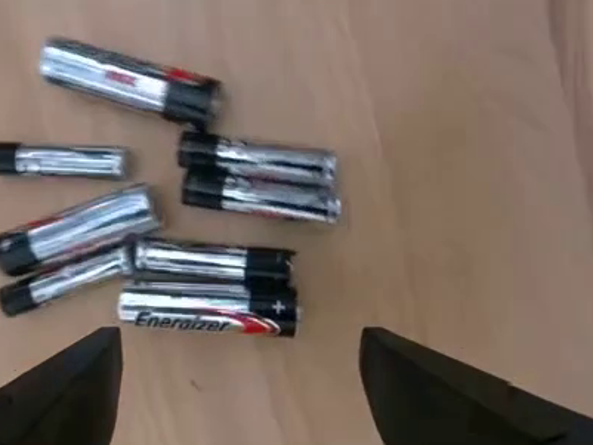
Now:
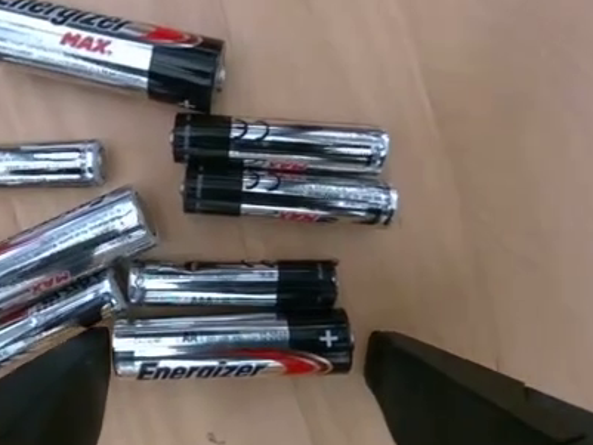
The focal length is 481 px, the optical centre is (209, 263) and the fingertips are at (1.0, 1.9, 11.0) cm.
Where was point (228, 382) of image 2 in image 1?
[204, 336]
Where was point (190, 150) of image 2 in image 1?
[188, 159]
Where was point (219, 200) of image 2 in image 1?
[207, 197]
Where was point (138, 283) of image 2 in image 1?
[143, 253]
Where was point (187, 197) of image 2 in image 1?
[184, 193]
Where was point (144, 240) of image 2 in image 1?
[151, 223]
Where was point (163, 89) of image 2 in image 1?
[173, 113]
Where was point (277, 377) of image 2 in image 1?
[239, 335]
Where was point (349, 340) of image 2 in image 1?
[295, 311]
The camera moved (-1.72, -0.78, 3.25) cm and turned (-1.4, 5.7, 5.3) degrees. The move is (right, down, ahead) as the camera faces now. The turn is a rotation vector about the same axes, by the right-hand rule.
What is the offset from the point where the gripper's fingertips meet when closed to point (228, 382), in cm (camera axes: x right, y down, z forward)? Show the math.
Match in image 1: (204, 336)
Lens distortion: small
Without the rotation = (204, 336) rotated by (1.4, -5.7, -5.3) degrees = (162, 327)
Disparity in x = 162 - 228 = -66 px
Pixels from centre = 162 - 209 = -47 px
Depth = (focal length · move right - pixels from centre · move ahead) / disparity = (481 · (-1.72) - (-47) · 3.25) / (-66) = (-827.32 - (-152.75)) / (-66) = -674.57 / (-66) = 10.2 cm
Right of the camera = (x - centre x) · depth / focal length = (228 - 209) · 10.2 / 481 = 0.4 cm
Down from the camera = (y - centre y) · depth / focal length = (382 - 263) · 10.2 / 481 = 2.5 cm
Offset = (right, down, depth) - fingertips = (0.4, 2.5, 10.2) - (1.0, 1.9, 11.0) = (-0.6, 0.6, -0.8) cm
Between the fingers? yes
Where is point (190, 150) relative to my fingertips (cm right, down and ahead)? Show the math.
Match in image 1: (188, 159)
Lens distortion: small
Without the rotation = (188, 159) rotated by (1.4, -5.7, -5.3) degrees = (129, 150)
Disparity in x = 129 - 190 = -61 px
Pixels from centre = 129 - 209 = -80 px
Depth = (focal length · move right - pixels from centre · move ahead) / disparity = (481 · (-1.72) - (-80) · 3.25) / (-61) = (-827.32 - (-260)) / (-61) = -567.32 / (-61) = 9.3 cm
Right of the camera = (x - centre x) · depth / focal length = (190 - 209) · 9.3 / 481 = -0.4 cm
Down from the camera = (y - centre y) · depth / focal length = (150 - 263) · 9.3 / 481 = -2.2 cm
Offset = (right, down, depth) - fingertips = (-0.4, -2.2, 9.3) - (1.0, 1.9, 11.0) = (-1.4, -4.1, -1.7) cm
Between the fingers? no
